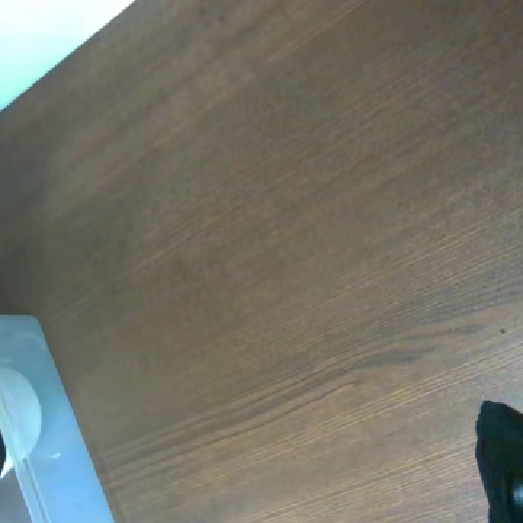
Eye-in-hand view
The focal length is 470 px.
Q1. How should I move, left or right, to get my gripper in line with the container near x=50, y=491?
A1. left

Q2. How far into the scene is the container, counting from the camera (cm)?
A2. 40.1 centimetres

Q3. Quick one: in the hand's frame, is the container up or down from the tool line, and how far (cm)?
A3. down 27.6 centimetres

